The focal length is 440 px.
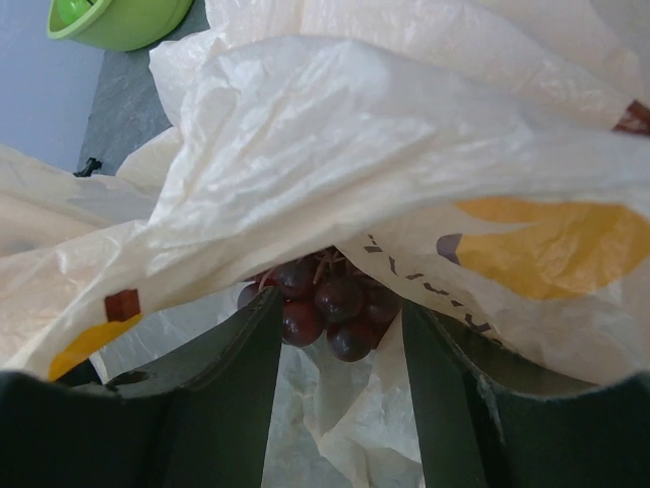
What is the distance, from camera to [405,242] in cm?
11.0

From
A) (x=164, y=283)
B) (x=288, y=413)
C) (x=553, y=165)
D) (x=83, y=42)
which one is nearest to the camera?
(x=553, y=165)

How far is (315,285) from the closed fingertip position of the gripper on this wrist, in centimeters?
3.9

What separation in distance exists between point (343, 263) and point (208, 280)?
0.290 ft

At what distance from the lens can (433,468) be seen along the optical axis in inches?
3.81

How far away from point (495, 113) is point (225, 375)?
0.072m

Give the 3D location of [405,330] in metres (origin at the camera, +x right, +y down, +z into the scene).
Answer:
(0.025, 0.027, 0.136)

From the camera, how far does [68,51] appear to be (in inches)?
27.47

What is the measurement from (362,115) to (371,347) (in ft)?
0.394

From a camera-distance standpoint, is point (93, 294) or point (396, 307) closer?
point (93, 294)

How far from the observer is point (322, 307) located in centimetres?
18.3

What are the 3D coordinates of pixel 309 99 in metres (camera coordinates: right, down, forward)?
(-0.003, -0.031, 0.095)

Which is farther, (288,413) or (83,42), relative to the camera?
(83,42)

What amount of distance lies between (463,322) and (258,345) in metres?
0.053

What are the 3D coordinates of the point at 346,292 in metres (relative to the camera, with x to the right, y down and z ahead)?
(0.009, 0.020, 0.180)

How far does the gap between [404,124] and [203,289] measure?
0.062 m

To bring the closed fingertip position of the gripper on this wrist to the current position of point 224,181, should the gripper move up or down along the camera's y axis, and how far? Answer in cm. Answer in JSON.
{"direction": "up", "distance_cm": 3.2}

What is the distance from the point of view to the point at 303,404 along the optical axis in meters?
0.215

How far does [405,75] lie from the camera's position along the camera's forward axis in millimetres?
90

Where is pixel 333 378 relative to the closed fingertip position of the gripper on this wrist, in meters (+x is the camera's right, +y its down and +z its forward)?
(-0.002, 0.045, 0.054)

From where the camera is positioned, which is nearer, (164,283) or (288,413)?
(164,283)

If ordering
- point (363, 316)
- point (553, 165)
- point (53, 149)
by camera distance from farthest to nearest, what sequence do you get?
point (53, 149) > point (363, 316) > point (553, 165)

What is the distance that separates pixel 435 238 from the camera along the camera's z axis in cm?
10.5

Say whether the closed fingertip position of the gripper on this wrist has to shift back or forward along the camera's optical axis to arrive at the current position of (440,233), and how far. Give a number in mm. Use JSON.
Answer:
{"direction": "back", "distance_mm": 45}

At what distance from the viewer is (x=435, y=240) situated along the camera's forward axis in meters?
0.105

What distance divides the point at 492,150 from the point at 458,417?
51 millimetres

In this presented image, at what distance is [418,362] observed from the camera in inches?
4.51
